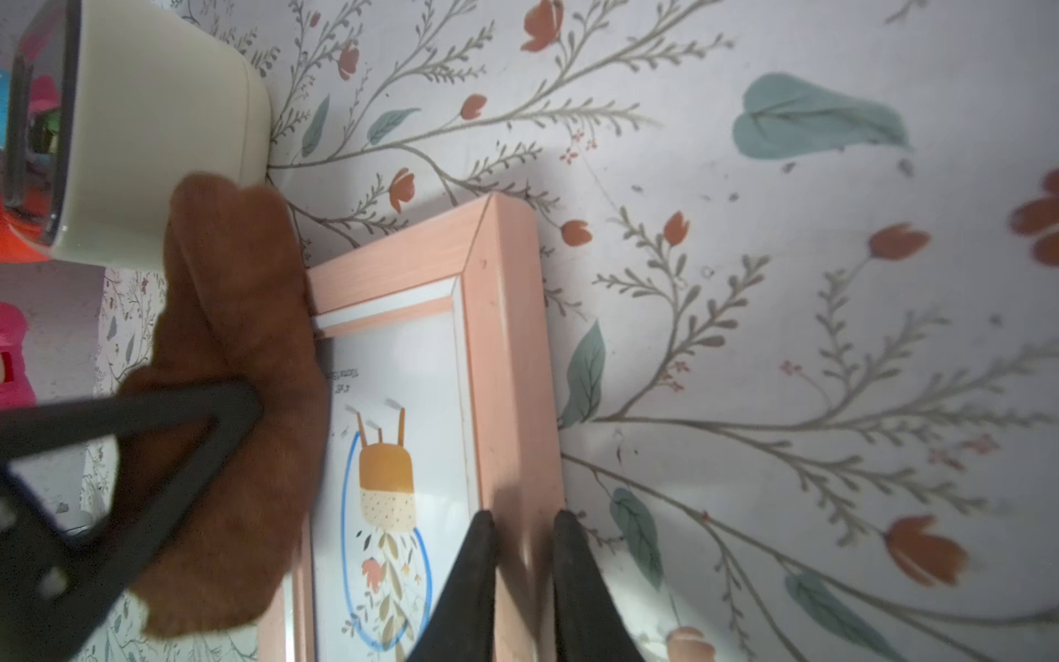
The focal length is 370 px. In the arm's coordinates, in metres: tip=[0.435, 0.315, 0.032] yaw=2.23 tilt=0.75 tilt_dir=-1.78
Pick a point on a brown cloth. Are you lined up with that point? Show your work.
Brown cloth: pixel (233, 327)
Where the gripper would land, going straight down: (527, 535)
Error right in the image ≈ -0.109 m
Error up in the image ≈ 0.053 m
Image right, in the arm's axes = (cos(yaw), sin(yaw)) = (cos(2.23), sin(2.23)) = (-0.612, 0.790)
Image up, in the arm's axes = (-sin(yaw), cos(yaw)) = (-0.790, -0.612)
Move = error right × image right + error up × image up = -0.109 × (-0.612, 0.790) + 0.053 × (-0.790, -0.612) = (0.025, -0.119) m
New position = tip + move = (0.435, 0.315) + (0.025, -0.119) = (0.460, 0.196) m
Length of the move = √(0.025² + (-0.119)²) = 0.122 m
Lined up (within 0.02 m)? 0.122 ≥ 0.02, so no
